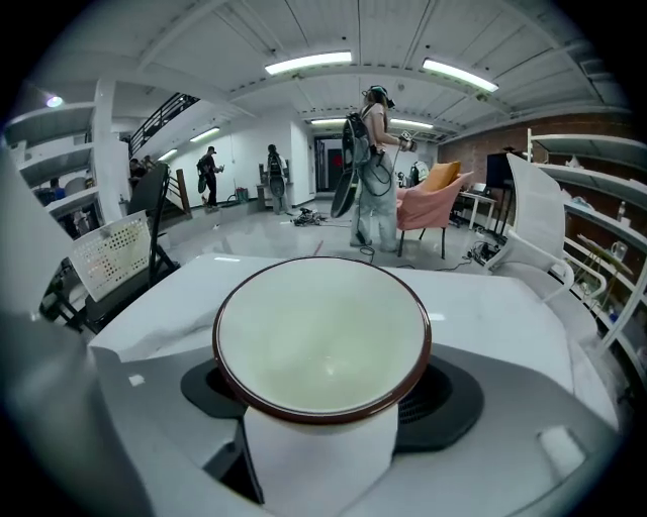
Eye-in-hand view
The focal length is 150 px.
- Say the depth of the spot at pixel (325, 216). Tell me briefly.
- Approximately 2.75 metres.
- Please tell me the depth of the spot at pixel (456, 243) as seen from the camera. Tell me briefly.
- I'd estimate 1.68 metres.
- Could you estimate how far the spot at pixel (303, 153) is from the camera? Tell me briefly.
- About 4.21 metres from the camera.
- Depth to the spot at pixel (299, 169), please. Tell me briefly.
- Maybe 4.04 metres.
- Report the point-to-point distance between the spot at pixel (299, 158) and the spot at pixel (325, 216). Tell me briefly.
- My estimate is 2.63 metres.
